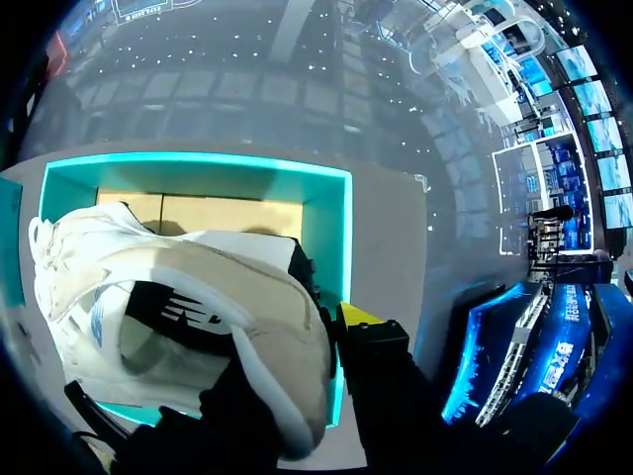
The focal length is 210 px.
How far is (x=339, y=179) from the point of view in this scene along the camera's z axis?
0.632ft

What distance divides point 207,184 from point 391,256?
330mm

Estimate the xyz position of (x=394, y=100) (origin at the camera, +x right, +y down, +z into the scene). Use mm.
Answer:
(178, -310, 421)

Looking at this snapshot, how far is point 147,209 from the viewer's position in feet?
0.737

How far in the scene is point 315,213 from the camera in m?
0.263

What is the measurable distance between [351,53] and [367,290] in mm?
549

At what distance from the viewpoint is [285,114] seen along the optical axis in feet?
1.048

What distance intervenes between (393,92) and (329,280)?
18.86 inches

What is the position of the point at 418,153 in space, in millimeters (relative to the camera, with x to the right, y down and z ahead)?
(231, -175, 436)

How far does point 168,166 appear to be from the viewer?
0.475 ft

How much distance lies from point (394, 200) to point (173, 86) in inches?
18.83

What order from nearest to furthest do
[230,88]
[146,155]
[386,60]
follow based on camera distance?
[146,155], [230,88], [386,60]

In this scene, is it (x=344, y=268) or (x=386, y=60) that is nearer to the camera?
(x=344, y=268)

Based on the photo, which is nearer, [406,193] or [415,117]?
[406,193]

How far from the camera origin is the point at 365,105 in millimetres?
385

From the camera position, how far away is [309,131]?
0.334m

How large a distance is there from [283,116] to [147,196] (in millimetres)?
253

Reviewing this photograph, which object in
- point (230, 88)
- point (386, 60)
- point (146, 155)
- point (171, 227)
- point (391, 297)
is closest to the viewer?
point (146, 155)

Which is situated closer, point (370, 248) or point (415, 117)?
point (370, 248)

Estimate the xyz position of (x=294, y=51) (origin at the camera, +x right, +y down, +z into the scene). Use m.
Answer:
(-0.057, -0.378, 0.331)

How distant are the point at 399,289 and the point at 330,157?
0.927 feet

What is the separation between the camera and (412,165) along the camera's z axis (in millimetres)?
423

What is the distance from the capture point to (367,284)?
0.359 meters
